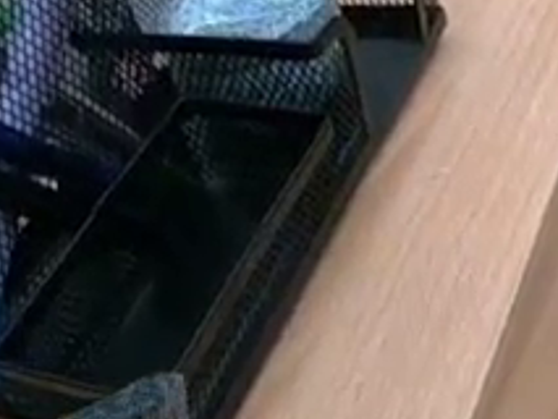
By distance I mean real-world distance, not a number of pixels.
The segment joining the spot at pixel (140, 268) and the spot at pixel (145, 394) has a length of 16.2 cm.
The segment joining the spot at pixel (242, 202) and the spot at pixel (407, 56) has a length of 8.9 cm.
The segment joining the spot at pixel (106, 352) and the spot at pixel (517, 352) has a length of 21.6 cm.
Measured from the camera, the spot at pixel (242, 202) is 27.0 cm away.
